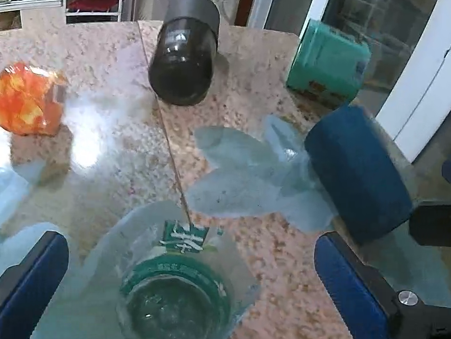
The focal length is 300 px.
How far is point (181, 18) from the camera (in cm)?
31.7
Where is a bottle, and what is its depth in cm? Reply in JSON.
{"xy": [187, 46], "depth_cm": 27.7}
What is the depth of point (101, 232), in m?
0.200
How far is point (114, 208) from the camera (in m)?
0.215
